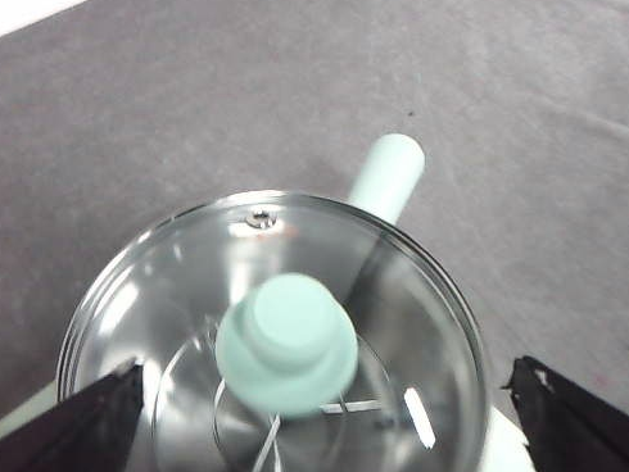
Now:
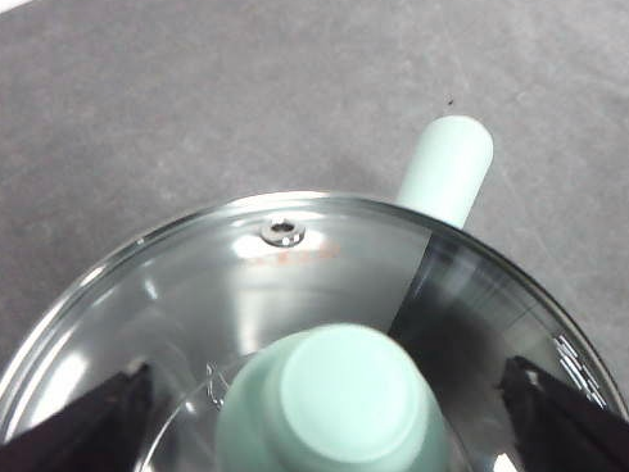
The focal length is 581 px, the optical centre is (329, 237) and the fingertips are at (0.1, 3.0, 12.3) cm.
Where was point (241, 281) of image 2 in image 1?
[232, 254]
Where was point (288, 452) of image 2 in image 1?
[260, 346]
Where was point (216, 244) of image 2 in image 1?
[215, 228]
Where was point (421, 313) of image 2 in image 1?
[351, 279]
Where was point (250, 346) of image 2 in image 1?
[236, 297]
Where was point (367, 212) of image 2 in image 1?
[323, 209]
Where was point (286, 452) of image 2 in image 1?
[259, 346]
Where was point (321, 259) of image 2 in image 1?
[287, 239]
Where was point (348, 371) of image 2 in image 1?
[295, 300]
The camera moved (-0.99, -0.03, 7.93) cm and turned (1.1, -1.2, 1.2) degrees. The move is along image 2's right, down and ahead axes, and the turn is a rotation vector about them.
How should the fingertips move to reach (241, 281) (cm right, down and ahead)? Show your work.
Match in image 1: (232, 254)
Lens distortion: small
With the camera's turn undone = (232, 254) rotated by (-1.1, 1.2, -1.2) degrees = (245, 267)
Disparity in y = 267 - 281 = -14 px
Pixels from centre = 267 - 237 = 30 px
Depth = (focal length * move down - pixels from centre * move ahead) / disparity = (581 * (-0.03) - 30 * 7.93) / (-14) = (-17.43 - 237.9) / (-14) = -255.33 / (-14) = 18.2 cm
Right of the camera = (x - centre x) * depth / focal length = (241 - 329) * 18.2 / 581 = -2.8 cm
Down from the camera = (y - centre y) * depth / focal length = (281 - 237) * 18.2 / 581 = 1.4 cm
From the fingertips = (right, down, depth) - fingertips = (-2.8, 1.4, 18.2) - (0.1, 3.0, 12.3) = (-2.9, -1.6, 5.9) cm
If I closed now, would that point be between the fingertips? no
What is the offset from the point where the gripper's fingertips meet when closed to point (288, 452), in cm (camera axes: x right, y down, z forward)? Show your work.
Match in image 1: (260, 346)
Lens distortion: small
With the camera's turn undone = (260, 346) rotated by (-1.1, 1.2, -1.2) degrees = (274, 359)
Disparity in y = 359 - 452 = -93 px
Pixels from centre = 359 - 237 = 122 px
Depth = (focal length * move down - pixels from centre * move ahead) / disparity = (581 * (-0.03) - 122 * 7.93) / (-93) = (-17.43 - 967.46) / (-93) = -984.89 / (-93) = 10.6 cm
Right of the camera = (x - centre x) * depth / focal length = (288 - 329) * 10.6 / 581 = -0.7 cm
Down from the camera = (y - centre y) * depth / focal length = (452 - 237) * 10.6 / 581 = 3.9 cm
From the fingertips = (right, down, depth) - fingertips = (-0.7, 3.9, 10.6) - (0.1, 3.0, 12.3) = (-0.8, 0.9, -1.7) cm
If I closed now, would that point be between the fingertips? yes
